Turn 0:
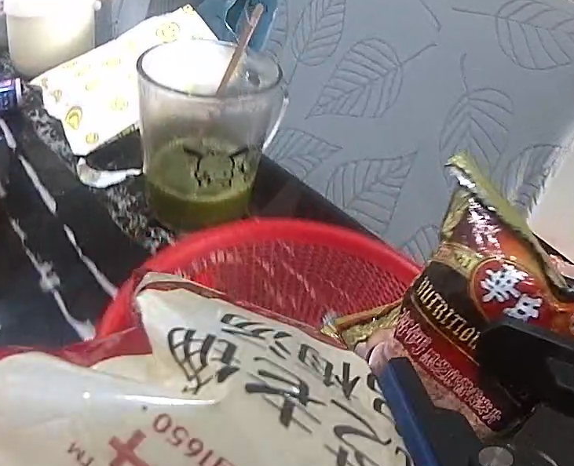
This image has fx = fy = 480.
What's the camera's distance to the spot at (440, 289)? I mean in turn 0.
about 0.13m
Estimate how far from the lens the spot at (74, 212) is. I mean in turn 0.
about 0.31m
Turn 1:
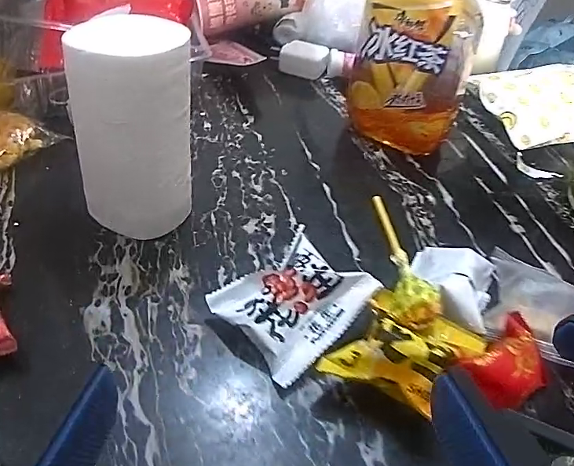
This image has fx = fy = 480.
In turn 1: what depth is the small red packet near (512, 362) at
about 0.23m
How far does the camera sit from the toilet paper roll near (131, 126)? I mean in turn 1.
about 0.25m
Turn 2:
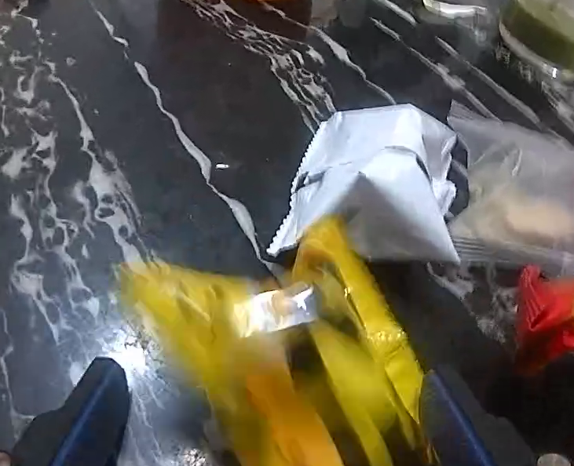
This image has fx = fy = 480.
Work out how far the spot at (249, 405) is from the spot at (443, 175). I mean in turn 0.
about 0.50m
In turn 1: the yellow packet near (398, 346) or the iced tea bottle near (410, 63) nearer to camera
the yellow packet
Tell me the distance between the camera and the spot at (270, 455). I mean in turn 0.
about 0.06m
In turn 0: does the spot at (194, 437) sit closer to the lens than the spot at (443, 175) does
yes
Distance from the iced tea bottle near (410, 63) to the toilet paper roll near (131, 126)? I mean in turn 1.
about 0.23m
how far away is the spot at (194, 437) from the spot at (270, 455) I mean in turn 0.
about 0.01m
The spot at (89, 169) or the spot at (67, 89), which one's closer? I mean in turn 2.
the spot at (89, 169)
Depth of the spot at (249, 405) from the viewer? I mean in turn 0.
about 0.07m
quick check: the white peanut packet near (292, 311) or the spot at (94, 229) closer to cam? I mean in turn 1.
the white peanut packet near (292, 311)
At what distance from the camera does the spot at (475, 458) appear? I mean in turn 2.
about 0.08m
